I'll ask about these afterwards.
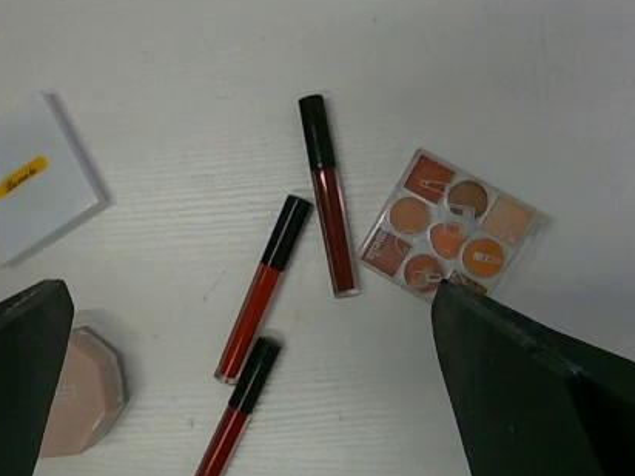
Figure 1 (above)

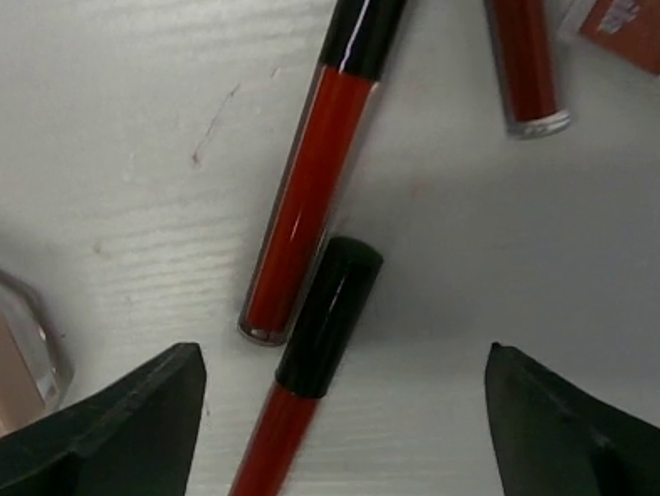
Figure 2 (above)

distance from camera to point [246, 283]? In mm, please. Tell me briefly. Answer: I'd say 162 mm.
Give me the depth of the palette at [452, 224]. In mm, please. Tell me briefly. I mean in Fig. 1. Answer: Around 304 mm.
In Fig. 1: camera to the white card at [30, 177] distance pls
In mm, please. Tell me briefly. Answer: 326 mm or so.
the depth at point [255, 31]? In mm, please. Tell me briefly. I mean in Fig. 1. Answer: I'd say 321 mm.
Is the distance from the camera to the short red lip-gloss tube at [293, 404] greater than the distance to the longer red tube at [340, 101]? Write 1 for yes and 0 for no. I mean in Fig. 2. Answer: 1
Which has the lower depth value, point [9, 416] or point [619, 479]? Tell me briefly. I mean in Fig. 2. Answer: Point [619, 479].
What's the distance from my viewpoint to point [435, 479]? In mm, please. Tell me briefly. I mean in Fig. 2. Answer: It's 174 mm away.
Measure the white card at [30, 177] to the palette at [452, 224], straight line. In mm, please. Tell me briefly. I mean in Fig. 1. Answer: 229 mm or so.
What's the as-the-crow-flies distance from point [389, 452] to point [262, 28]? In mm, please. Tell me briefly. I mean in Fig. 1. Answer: 229 mm
